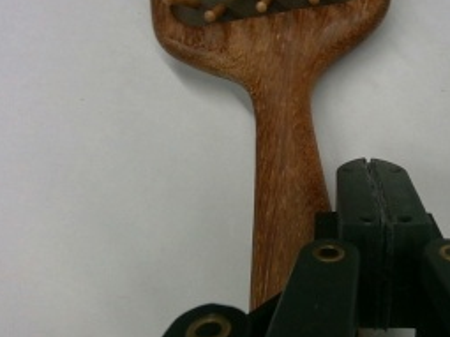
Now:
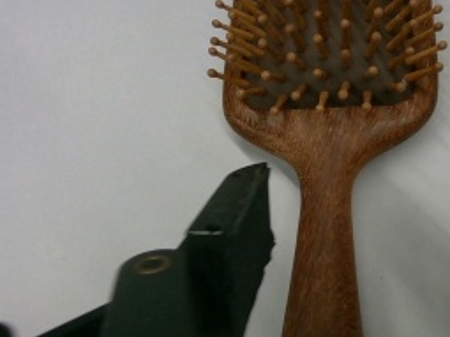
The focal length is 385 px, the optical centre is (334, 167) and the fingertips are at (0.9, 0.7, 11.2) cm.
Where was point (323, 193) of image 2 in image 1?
[279, 104]
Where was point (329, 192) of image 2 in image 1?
[285, 102]
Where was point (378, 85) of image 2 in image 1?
out of view
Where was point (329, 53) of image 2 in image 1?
out of view
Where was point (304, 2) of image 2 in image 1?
out of view
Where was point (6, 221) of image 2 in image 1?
out of view
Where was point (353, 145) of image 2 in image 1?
[306, 50]
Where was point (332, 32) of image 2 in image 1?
out of view
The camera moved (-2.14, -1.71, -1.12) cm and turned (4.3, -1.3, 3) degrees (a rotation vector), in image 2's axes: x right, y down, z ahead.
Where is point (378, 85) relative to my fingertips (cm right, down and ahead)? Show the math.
In image 1: out of view, so can't triangulate
Depth by eye ≈ 14.0 cm
Right of the camera = (x - centre x) × depth / focal length = (378 - 334) × 14.0 / 385 = 1.6 cm
Down from the camera = (y - centre y) × depth / focal length = (85 - 167) × 14.0 / 385 = -3.0 cm
Offset = (right, down, depth) - fingertips = (1.6, -3.0, 14.0) - (0.9, 0.7, 11.2) = (0.7, -3.7, 2.8) cm
Is that point where the fingertips would close? no
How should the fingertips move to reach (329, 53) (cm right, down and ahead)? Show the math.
In image 1: out of view, so can't triangulate
Depth by eye ≈ 14.3 cm
Right of the camera = (x - centre x) × depth / focal length = (329 - 334) × 14.3 / 385 = -0.2 cm
Down from the camera = (y - centre y) × depth / focal length = (53 - 167) × 14.3 / 385 = -4.2 cm
Offset = (right, down, depth) - fingertips = (-0.2, -4.2, 14.3) - (0.9, 0.7, 11.2) = (-1.1, -4.9, 3.1) cm
Is that point where the fingertips would close? no
